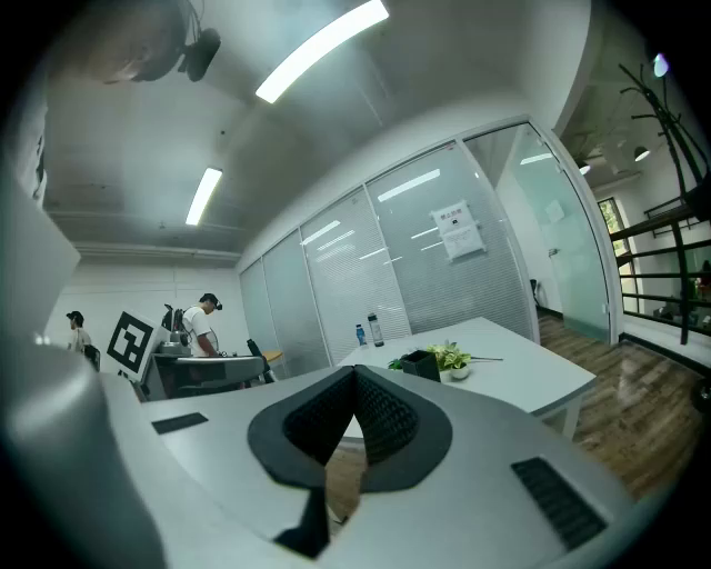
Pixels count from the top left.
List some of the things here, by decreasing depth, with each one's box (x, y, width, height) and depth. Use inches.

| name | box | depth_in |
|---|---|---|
| white paper sign | [432, 200, 53, 60] | 51.9 |
| clear bottle | [368, 312, 16, 35] | 49.1 |
| green potted plant | [427, 342, 44, 38] | 19.7 |
| black box | [400, 350, 41, 32] | 18.9 |

